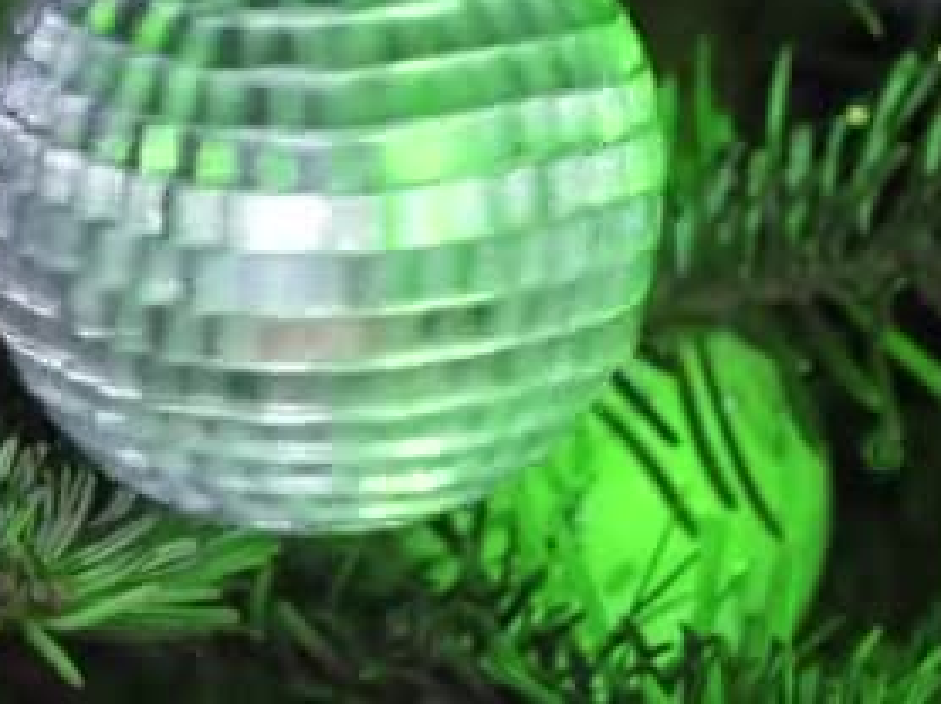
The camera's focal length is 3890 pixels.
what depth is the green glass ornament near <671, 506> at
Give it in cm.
40.0 cm
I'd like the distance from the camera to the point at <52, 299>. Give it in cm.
35.2 cm
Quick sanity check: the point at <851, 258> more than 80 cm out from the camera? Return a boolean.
false
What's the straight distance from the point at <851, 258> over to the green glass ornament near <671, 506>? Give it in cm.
3.1 cm
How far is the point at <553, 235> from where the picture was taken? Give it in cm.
34.9 cm
